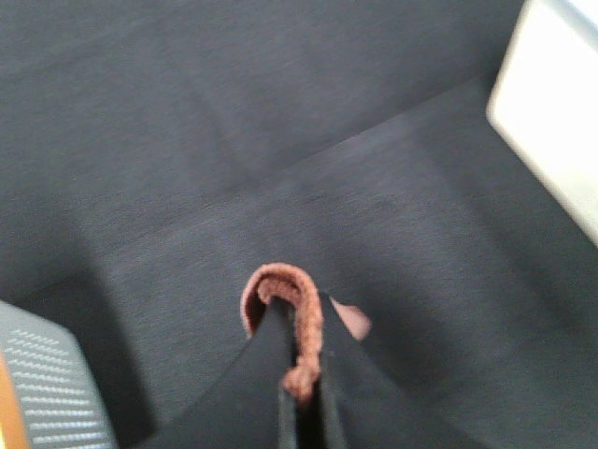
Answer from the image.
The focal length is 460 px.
I'd like to know the distance between the towel at (281,285) and pixel (121,325).
1) 43.8 centimetres 2) 82.6 centimetres

1) 43.8 centimetres

is pixel (224,311) more distant from the lens than the towel at (281,285)
1) No 2) Yes

2) Yes

Say how far pixel (426,376) is from pixel (316,190).
1) 14.8 centimetres 2) 23.0 centimetres 3) 35.8 centimetres

2) 23.0 centimetres

Distance from camera: which is greater, pixel (78,392) or pixel (316,190)?
1) pixel (316,190) 2) pixel (78,392)

1) pixel (316,190)

Pixel (407,78) nearer to the lens than pixel (426,376)?
1) No 2) Yes

1) No

